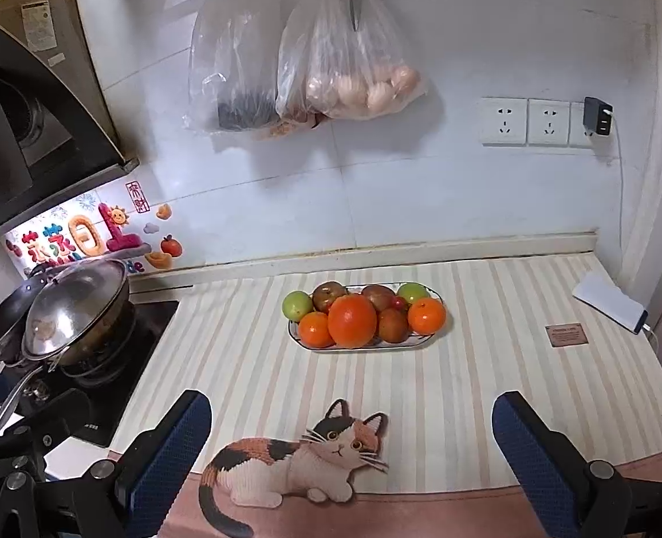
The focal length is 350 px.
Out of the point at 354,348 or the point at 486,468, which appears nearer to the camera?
the point at 486,468

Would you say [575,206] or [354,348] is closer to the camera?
[354,348]

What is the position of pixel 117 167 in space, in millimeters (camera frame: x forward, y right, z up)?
(576, -414, 203)

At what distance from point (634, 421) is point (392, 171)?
0.607 metres

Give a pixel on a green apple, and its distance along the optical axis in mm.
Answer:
[296,304], 611 mm

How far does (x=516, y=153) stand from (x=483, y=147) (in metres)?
0.068

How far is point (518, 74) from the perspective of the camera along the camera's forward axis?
0.481 m

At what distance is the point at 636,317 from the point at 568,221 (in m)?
0.260

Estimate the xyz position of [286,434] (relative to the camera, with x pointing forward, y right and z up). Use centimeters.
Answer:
(48.7, -6.9, -24.7)

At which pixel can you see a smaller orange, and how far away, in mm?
(315, 330), 576 mm

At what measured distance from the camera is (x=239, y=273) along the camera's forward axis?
824mm

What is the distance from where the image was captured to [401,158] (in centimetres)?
62.3

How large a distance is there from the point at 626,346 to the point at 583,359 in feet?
0.337

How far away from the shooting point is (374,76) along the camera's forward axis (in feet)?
1.525

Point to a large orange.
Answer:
(351, 319)

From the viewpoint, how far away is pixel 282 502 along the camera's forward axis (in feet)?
1.304

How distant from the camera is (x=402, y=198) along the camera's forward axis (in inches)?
26.57

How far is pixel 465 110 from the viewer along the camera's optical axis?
544 millimetres

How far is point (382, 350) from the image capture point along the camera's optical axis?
0.580 m

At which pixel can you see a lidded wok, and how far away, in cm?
(75, 309), 57.6 cm

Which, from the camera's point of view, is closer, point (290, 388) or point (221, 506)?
point (221, 506)
